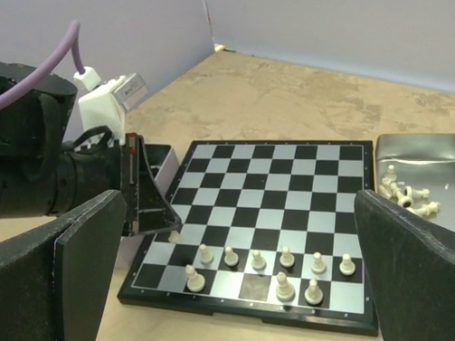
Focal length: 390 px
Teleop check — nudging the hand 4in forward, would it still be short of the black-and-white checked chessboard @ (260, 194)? Yes.
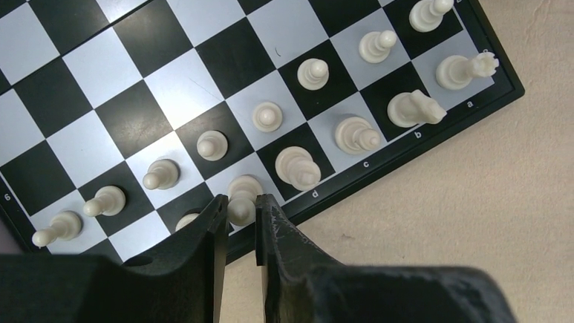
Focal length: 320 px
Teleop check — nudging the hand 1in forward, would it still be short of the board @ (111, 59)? Yes.
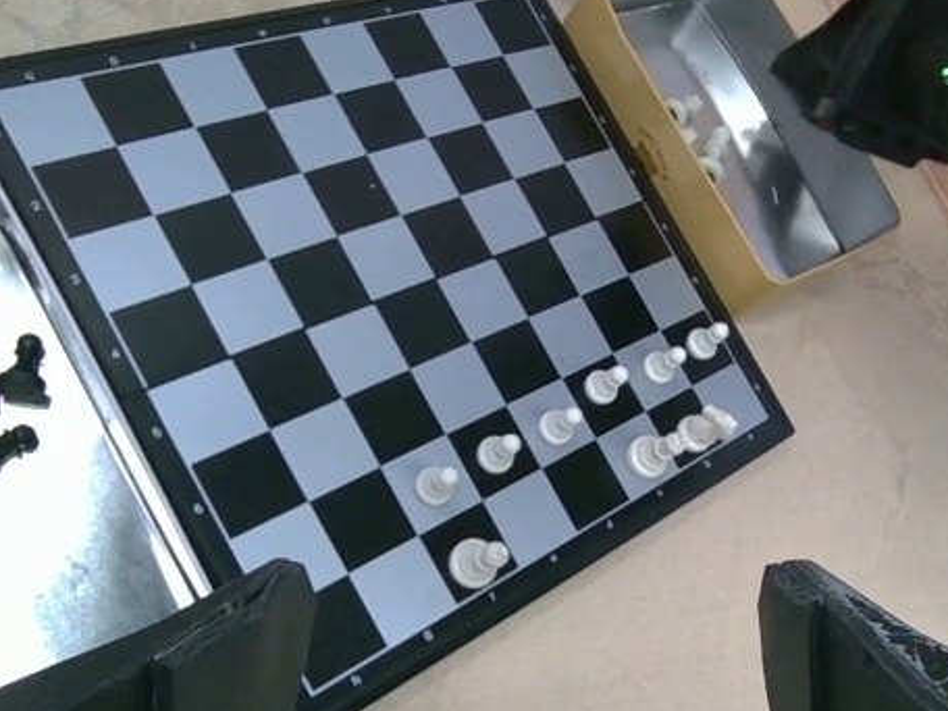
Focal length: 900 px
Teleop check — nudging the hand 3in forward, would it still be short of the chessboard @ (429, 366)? Yes.
